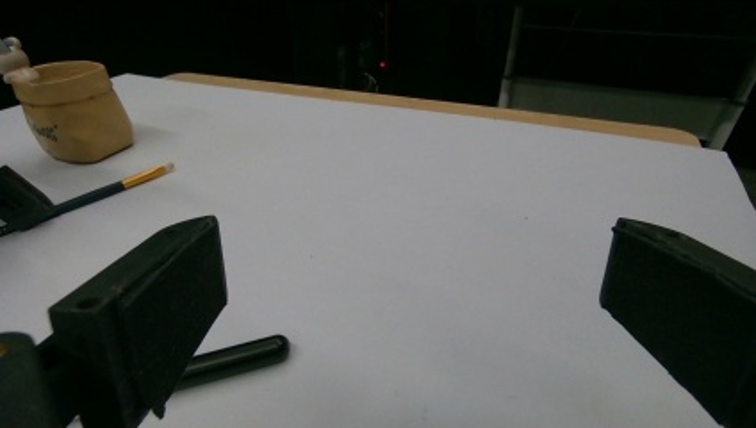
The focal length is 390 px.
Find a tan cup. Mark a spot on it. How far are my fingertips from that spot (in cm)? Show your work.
Where the fingertips would meet: pixel (407, 236), depth ≈ 11.2 cm
Tan cup: pixel (77, 118), depth ≈ 34.2 cm
Forward = object depth - fingertip depth = 34.2 - 11.2 = 23.0 cm
Right of the fingertips ≈ -27.5 cm
Down from the fingertips ≈ -9.1 cm
Distance = √(forward² + right² + down²) = √(23.0² + (-27.5)² + (-9.1)²) = 37.0 cm
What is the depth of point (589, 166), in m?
0.32
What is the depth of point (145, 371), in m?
0.06
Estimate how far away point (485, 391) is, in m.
0.16
